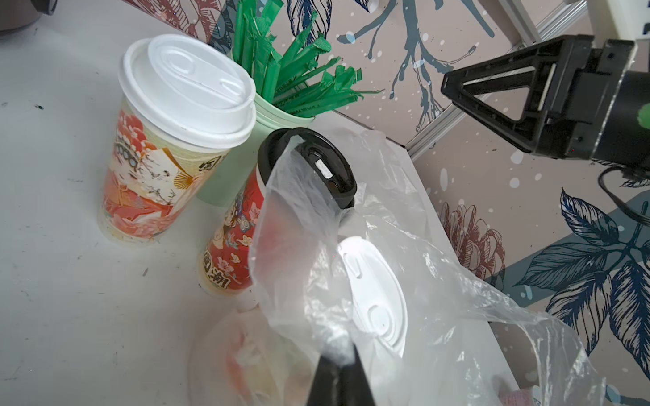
A string stretched from the surface at (647, 352) to the surface at (127, 370) would measure 75.7 cm.
Along the camera's viewing axis, the surface at (127, 370) is 24.9 cm out.
The distance from the camera to the surface at (647, 352) exceeds that to the surface at (354, 364) by 41.8 cm.
